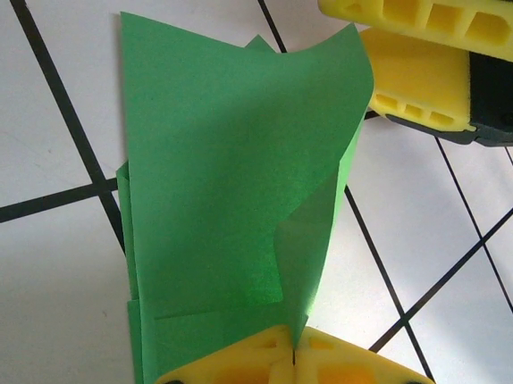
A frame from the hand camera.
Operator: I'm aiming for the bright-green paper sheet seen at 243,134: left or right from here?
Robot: left
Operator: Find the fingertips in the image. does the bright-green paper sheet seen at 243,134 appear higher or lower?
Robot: higher
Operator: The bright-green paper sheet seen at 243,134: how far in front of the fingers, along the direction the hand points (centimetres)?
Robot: approximately 6.4 cm
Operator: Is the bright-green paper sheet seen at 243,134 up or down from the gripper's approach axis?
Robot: up
